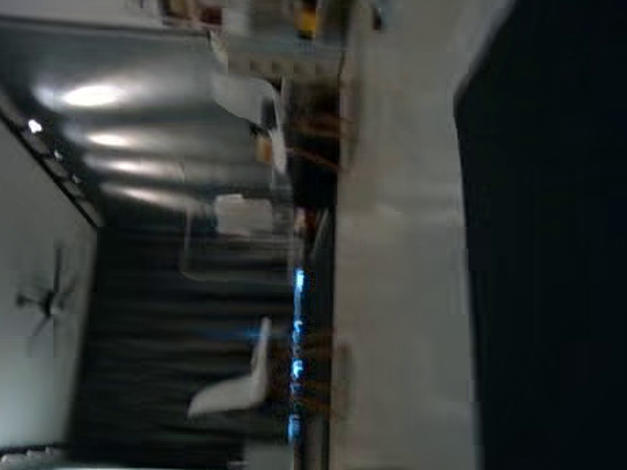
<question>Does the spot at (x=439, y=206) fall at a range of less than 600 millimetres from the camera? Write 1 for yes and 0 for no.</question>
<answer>1</answer>
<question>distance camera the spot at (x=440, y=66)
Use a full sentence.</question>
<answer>The spot at (x=440, y=66) lies at roughly 34 centimetres from the camera.</answer>
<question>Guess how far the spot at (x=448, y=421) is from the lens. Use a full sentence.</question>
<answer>In this image, the depth of the spot at (x=448, y=421) is roughly 21 centimetres.</answer>
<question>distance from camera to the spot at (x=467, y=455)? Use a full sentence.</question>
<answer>Relative to the camera, the spot at (x=467, y=455) sits at a depth of 18 centimetres.</answer>
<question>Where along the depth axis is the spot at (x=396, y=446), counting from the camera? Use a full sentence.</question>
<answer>In camera coordinates, the spot at (x=396, y=446) has a depth of 27 centimetres.</answer>
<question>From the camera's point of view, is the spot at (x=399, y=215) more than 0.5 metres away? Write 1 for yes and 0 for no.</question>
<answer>0</answer>
